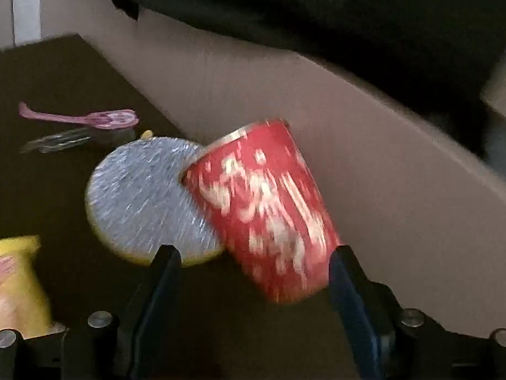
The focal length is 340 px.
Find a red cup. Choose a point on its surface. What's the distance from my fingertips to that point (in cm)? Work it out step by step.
Where the fingertips would meet: pixel (257, 258), depth ≈ 12.9 cm
Red cup: pixel (251, 183), depth ≈ 15.9 cm
Forward = object depth - fingertip depth = 15.9 - 12.9 = 3.0 cm
Right of the fingertips ≈ -0.3 cm
Down from the fingertips ≈ -2.8 cm
Total distance = √(forward² + right² + down²) = √(3.0² + (-0.3)² + (-2.8)²) = 4.1 cm
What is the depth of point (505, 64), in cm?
10.6
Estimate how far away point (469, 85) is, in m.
0.113
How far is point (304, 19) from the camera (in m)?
0.155
